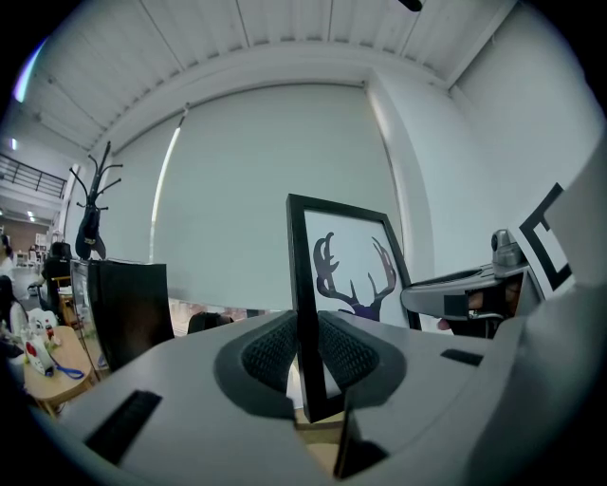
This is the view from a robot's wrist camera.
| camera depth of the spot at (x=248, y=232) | 741 mm. |
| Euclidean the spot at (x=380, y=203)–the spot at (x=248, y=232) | 765 mm. |
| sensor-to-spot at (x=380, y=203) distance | 761 mm. |
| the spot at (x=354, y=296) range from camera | 133 mm. |
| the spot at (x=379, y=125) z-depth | 815 mm. |
